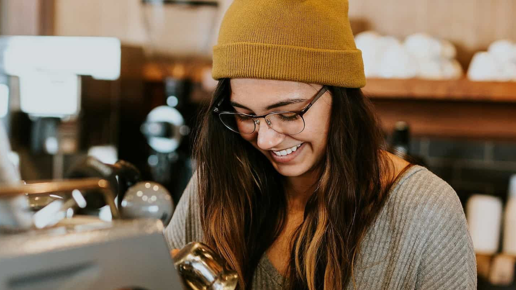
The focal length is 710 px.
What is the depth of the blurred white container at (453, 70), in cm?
249.2
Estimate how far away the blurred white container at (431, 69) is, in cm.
248.8
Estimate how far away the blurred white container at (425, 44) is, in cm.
248.0
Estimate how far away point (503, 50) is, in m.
2.408
